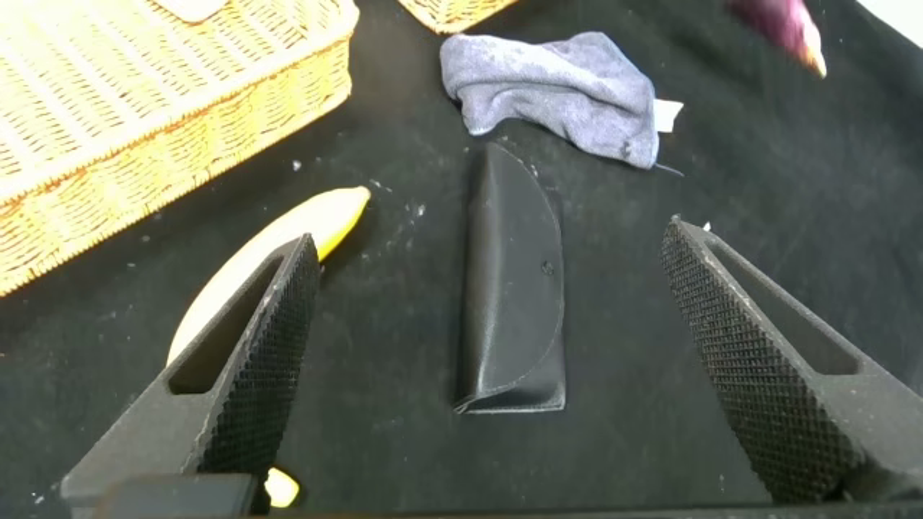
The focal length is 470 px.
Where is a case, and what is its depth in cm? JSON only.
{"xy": [508, 289], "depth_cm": 27.9}
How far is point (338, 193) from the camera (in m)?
0.293
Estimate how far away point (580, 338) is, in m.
0.315
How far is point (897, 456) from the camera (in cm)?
6.4
